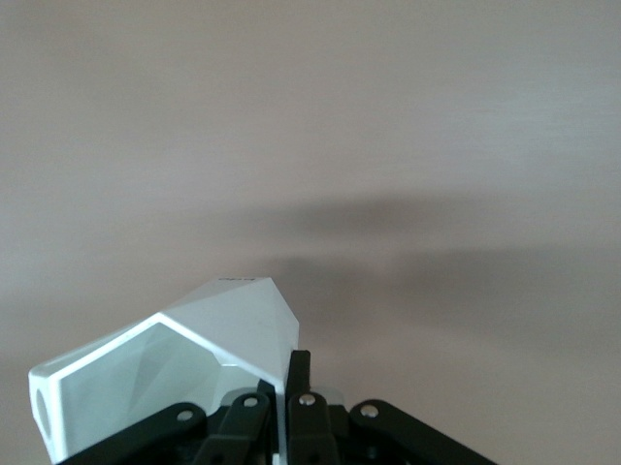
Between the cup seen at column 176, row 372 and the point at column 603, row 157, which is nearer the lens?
The cup seen at column 176, row 372.
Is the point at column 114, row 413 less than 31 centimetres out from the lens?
Yes.
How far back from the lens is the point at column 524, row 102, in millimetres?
Around 255 millimetres.
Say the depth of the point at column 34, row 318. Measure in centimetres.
Around 49.1 centimetres.
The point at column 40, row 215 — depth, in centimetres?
Around 45.5 centimetres.
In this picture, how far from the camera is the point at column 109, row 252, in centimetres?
Around 42.2 centimetres.
